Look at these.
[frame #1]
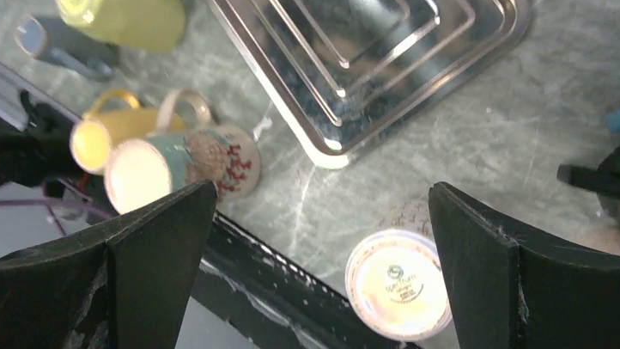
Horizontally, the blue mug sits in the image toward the left.
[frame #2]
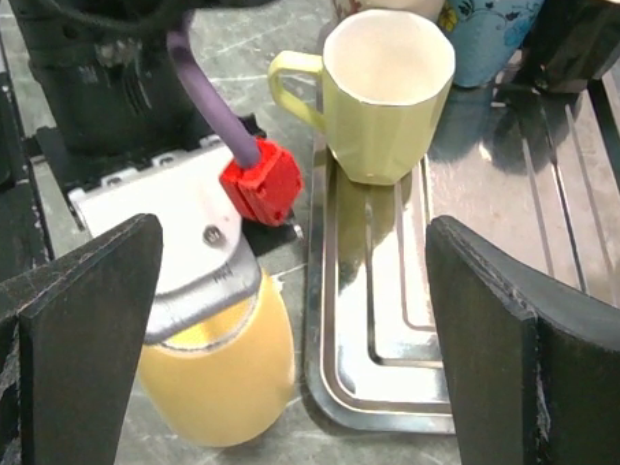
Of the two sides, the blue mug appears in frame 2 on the right.
